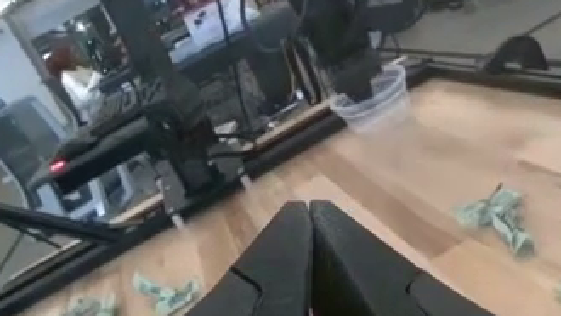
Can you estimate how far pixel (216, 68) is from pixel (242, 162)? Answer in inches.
about 25.3 in
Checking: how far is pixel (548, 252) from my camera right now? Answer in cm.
about 38.3 cm
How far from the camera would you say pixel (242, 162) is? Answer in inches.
about 31.5 in
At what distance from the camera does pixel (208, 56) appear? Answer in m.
about 1.361 m
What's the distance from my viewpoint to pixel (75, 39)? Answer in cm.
about 395.9 cm
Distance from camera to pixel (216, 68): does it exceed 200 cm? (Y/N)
N
